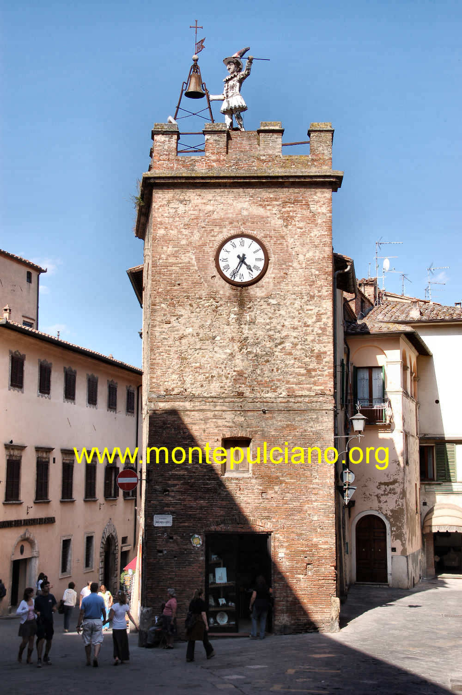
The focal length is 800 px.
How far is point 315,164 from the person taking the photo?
747 inches

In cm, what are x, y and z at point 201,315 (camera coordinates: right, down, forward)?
(-70, -74, 1869)

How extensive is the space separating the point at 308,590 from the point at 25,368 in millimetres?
15164

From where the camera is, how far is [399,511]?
27.8m

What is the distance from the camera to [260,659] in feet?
48.7

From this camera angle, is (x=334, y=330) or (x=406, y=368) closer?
(x=334, y=330)

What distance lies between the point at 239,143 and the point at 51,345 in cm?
1399

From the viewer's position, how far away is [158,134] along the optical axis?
761 inches

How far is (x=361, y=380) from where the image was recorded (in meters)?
28.9

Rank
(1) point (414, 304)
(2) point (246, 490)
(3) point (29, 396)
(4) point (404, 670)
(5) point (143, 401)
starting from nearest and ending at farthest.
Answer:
(4) point (404, 670) → (2) point (246, 490) → (5) point (143, 401) → (3) point (29, 396) → (1) point (414, 304)

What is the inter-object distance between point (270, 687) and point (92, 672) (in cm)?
395

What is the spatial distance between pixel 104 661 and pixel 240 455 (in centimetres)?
525

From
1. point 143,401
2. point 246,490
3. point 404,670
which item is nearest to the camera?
point 404,670

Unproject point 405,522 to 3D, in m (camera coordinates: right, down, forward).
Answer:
(6.12, 6.14, 27.92)

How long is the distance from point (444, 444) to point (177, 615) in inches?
728

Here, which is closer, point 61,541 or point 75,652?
point 75,652

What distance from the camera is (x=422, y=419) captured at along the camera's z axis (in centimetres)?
3322

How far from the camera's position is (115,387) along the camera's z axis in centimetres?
3659

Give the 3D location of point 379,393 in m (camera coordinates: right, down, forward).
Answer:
(5.34, 1.68, 28.69)

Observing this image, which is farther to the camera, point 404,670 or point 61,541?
point 61,541

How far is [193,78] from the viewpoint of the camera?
2122cm

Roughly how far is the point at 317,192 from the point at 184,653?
1076cm

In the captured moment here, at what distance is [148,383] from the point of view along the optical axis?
18.6 metres
